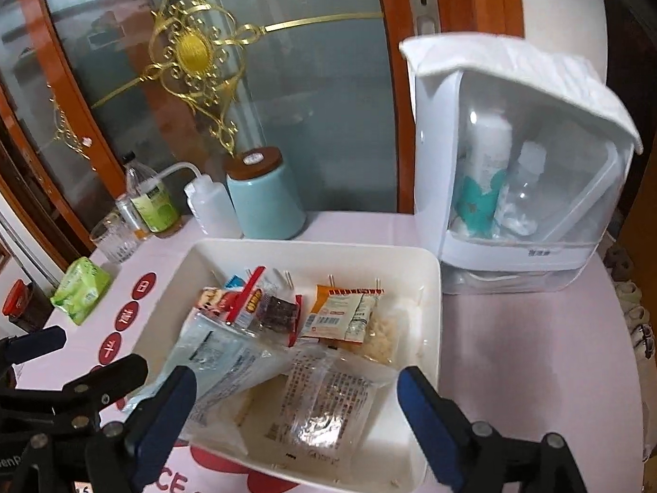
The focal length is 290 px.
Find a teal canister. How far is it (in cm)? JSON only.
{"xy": [260, 182], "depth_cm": 38.7}
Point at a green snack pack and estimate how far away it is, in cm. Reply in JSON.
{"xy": [86, 283], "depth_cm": 48.4}
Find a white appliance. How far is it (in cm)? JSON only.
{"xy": [486, 97], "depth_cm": 16.8}
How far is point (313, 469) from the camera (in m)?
0.24
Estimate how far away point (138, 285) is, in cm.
49.7
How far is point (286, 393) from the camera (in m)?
0.26
